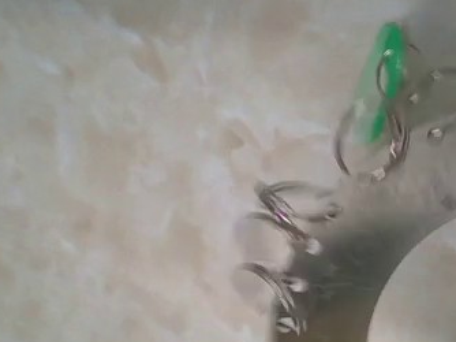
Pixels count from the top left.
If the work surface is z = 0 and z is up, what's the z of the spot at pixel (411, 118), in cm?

Roughly 0.0 cm.

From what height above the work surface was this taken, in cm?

Roughly 18.9 cm.

